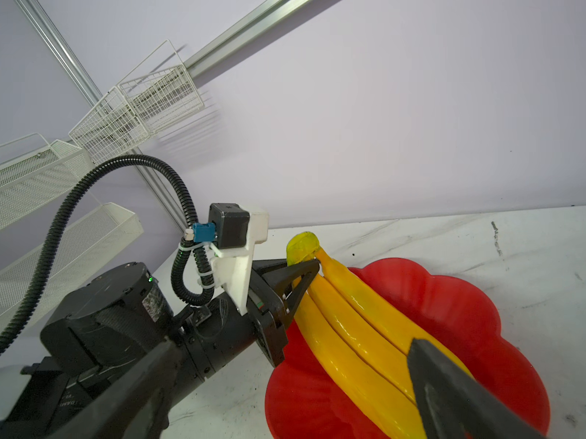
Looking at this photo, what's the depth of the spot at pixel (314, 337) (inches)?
10.7 inches

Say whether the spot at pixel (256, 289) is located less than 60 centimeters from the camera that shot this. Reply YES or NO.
YES

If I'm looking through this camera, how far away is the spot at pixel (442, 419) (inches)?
3.1 inches

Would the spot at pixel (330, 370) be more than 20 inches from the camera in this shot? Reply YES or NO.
NO

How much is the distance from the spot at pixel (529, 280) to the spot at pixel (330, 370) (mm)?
265 millimeters

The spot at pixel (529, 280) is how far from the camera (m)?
0.304 meters

